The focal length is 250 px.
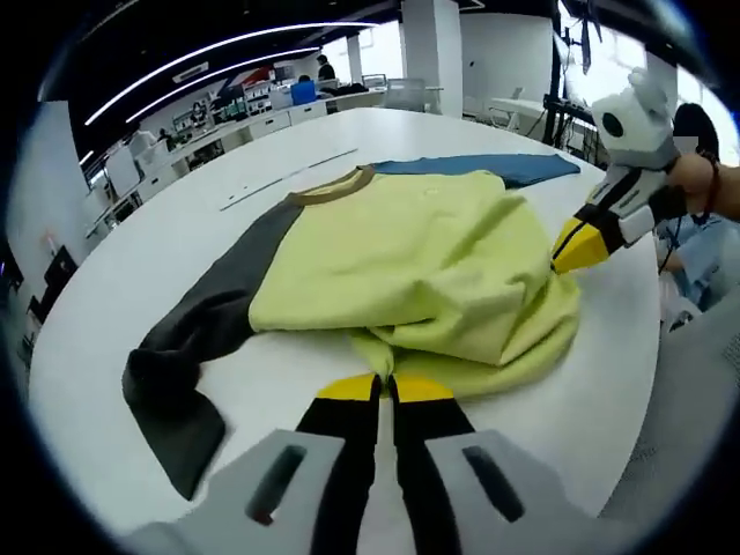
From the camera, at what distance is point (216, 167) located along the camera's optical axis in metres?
0.592

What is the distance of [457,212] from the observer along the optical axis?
0.785 ft

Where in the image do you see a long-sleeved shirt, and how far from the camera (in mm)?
(405, 243), 218 mm

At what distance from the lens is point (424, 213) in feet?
0.824

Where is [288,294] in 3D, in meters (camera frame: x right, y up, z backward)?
(-0.074, -0.017, -0.186)

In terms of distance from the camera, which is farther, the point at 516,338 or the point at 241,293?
the point at 241,293

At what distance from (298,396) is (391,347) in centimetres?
6.9

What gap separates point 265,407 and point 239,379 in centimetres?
3.2

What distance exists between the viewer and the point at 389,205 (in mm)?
274

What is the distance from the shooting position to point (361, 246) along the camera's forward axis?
224mm

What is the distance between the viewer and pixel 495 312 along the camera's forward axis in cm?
12.6

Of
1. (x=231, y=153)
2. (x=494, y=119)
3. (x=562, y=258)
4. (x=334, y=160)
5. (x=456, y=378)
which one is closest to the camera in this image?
(x=456, y=378)

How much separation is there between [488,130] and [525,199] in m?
0.515

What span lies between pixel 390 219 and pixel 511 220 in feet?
0.403

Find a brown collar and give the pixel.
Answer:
(330, 185)

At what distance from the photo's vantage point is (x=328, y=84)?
2.355 metres

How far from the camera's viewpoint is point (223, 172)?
515 mm

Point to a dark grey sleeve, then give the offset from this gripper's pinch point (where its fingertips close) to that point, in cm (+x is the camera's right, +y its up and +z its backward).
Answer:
[197,335], offset (-15.1, -0.2, -3.3)

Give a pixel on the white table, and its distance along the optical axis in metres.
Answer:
[174,230], 0.332 metres

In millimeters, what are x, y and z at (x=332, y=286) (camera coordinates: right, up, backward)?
(-37, -10, -185)

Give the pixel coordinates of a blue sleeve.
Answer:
(488,163)

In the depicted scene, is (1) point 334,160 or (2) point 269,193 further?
(1) point 334,160
